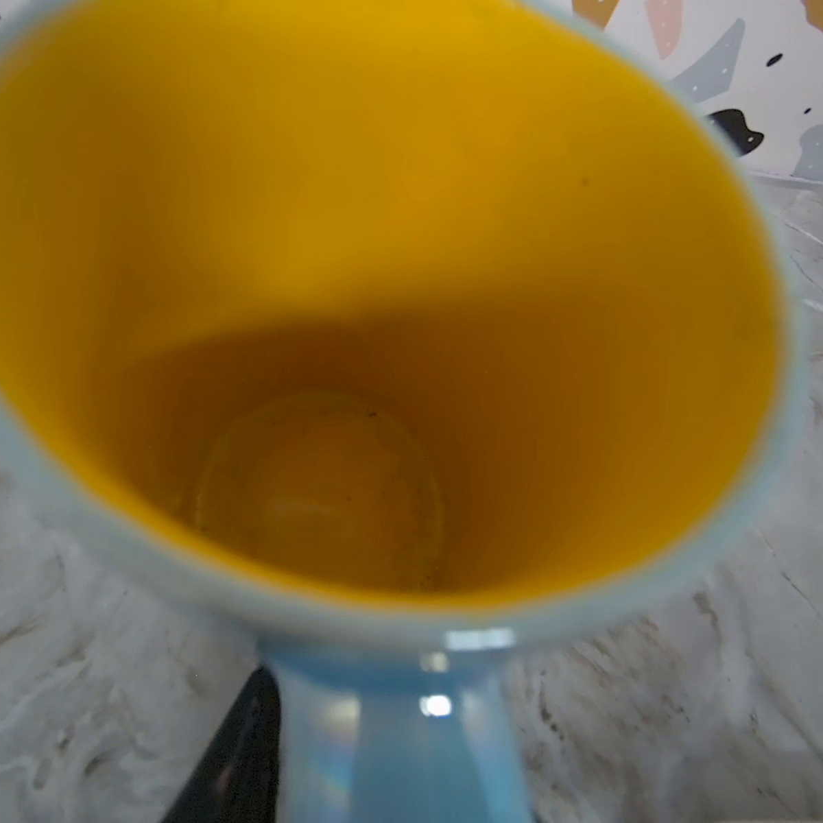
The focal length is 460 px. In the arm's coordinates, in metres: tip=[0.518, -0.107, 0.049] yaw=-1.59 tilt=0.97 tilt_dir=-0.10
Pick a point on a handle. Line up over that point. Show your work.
Handle: pixel (420, 712)
Going straight down, the gripper lands at: (333, 701)
Error right in the picture ≈ 0.018 m
Error up in the picture ≈ -0.002 m
Picture right, in the arm's axes = (cos(yaw), sin(yaw)) = (cos(-1.59), sin(-1.59)) = (-0.019, -1.000)
Picture up, in the arm's axes = (-sin(yaw), cos(yaw)) = (1.000, -0.019)
Move = error right · picture right + error up · picture up = 0.018 · (-0.019, -1.000) + (-0.002) · (1.000, -0.019) = (-0.002, -0.018) m
Goal = tip + move = (0.518, -0.107) + (-0.002, -0.018) = (0.516, -0.125) m
Length of the move = √((-0.002)² + (-0.018)²) = 0.018 m
Lined up before the move (within 0.02 m)? 0.018 < 0.02, so yes
